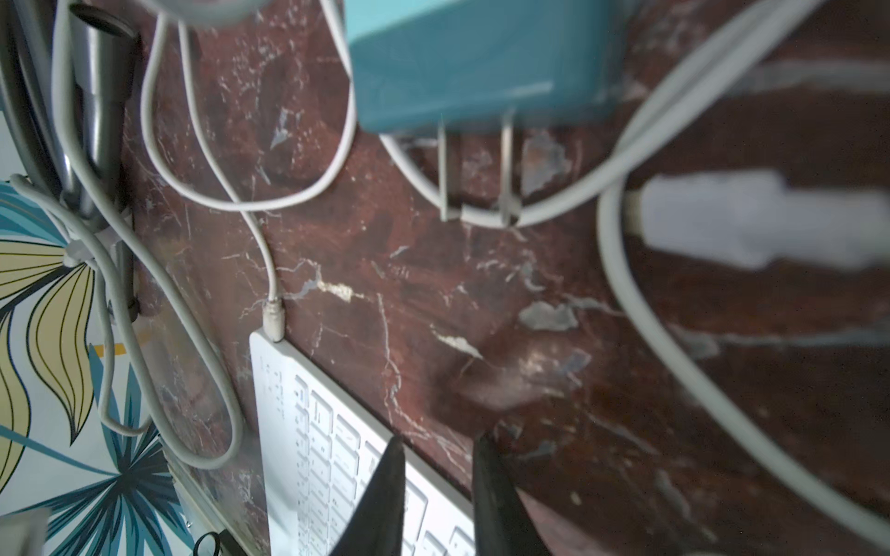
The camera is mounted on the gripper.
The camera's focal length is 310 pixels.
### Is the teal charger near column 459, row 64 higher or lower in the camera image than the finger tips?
In the camera image, the teal charger near column 459, row 64 appears higher than the finger tips.

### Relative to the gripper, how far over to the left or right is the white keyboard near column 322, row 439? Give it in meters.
Taken left-right from the claw, the white keyboard near column 322, row 439 is located 0.05 m to the left.

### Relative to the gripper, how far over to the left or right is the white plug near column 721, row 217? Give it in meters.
Taken left-right from the claw, the white plug near column 721, row 217 is located 0.05 m to the right.

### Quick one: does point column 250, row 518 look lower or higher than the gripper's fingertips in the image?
In the image, point column 250, row 518 appears lower than the gripper's fingertips.

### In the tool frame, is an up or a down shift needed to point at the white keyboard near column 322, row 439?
For pointing at the white keyboard near column 322, row 439, the required vertical shift in the end effector's frame is down.

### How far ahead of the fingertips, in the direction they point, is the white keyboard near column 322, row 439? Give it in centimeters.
The forward offset of the white keyboard near column 322, row 439 from the gripper's fingertips along the gripper's axis is 4 cm.

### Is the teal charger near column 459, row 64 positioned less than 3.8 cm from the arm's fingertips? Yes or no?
no

